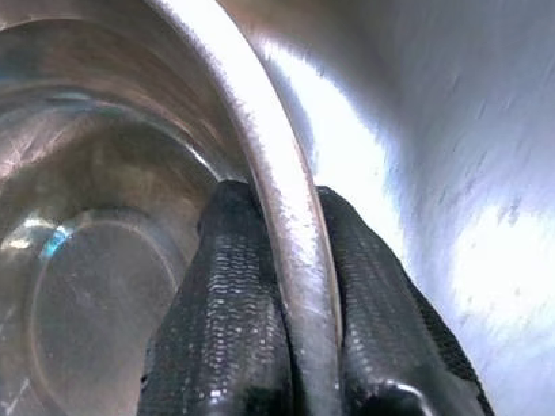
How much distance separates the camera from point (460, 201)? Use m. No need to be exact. ~0.19 metres
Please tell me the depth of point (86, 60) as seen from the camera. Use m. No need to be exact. ~0.11 metres
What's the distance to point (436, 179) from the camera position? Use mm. ~211 millimetres
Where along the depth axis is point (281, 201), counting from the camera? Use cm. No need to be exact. ~7 centimetres
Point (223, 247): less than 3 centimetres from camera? no
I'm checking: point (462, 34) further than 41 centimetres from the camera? no
